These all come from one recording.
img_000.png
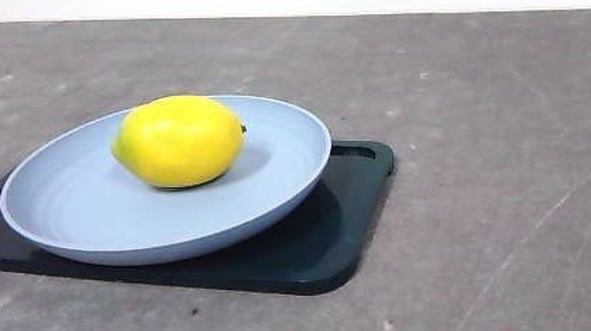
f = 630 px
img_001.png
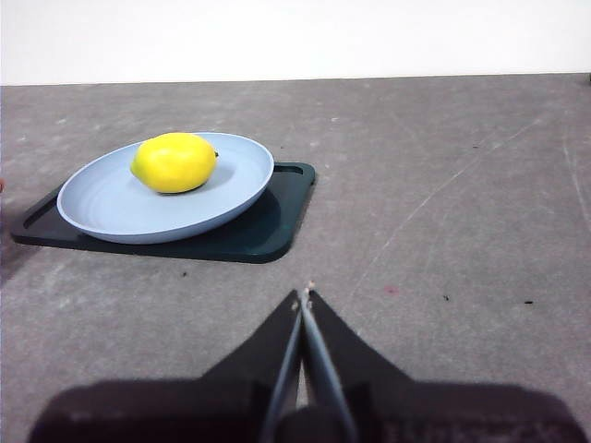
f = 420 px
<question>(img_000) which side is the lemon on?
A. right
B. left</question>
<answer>B</answer>
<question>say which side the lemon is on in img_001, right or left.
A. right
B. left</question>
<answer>B</answer>
